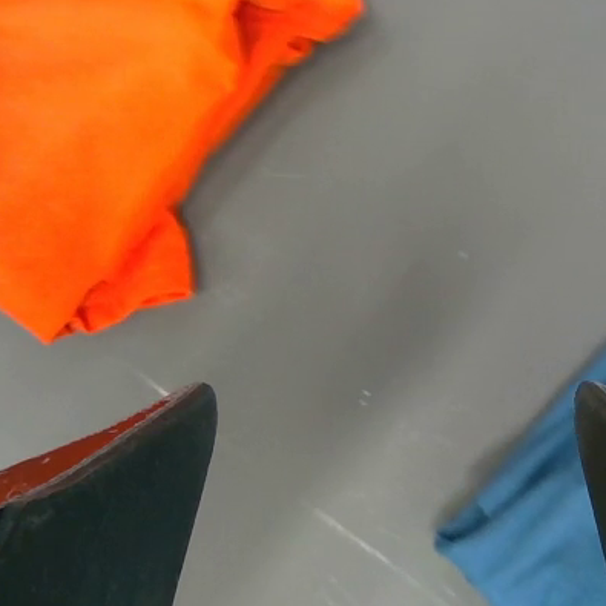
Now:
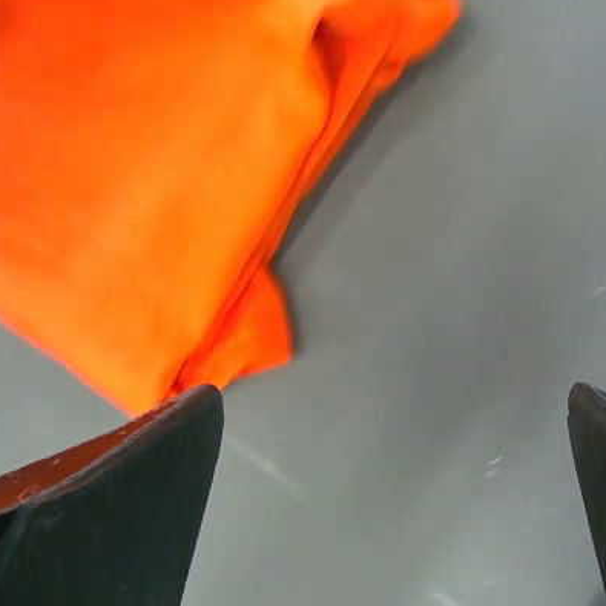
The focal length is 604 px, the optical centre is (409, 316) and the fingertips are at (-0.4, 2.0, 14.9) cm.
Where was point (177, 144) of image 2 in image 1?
[97, 87]
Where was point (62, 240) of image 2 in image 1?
out of view
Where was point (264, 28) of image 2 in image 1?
out of view
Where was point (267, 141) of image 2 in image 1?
[184, 95]
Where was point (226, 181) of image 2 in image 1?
[143, 126]
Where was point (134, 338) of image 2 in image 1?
[41, 263]
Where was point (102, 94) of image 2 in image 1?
[25, 29]
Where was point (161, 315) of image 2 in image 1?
[71, 244]
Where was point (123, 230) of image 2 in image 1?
[36, 160]
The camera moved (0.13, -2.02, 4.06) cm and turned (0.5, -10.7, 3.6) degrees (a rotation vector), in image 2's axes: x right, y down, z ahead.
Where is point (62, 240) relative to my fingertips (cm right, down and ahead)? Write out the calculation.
Same point in image 1: out of view, so can't triangulate
Depth ~ 23.0 cm
Right of the camera ~ -13.4 cm
Down from the camera ~ -2.9 cm
From the fingertips = (right, down, depth) - fingertips = (-13.4, -2.9, 23.0) - (-0.4, 2.0, 14.9) = (-13.0, -4.9, 8.1) cm
Between the fingers? no
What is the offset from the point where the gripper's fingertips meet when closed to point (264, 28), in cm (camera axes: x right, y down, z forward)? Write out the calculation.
Same point in image 1: out of view, so can't triangulate
Depth ~ 21.7 cm
Right of the camera ~ -5.3 cm
Down from the camera ~ -10.5 cm
From the fingertips = (right, down, depth) - fingertips = (-5.3, -10.5, 21.7) - (-0.4, 2.0, 14.9) = (-4.9, -12.5, 6.8) cm
Between the fingers? no
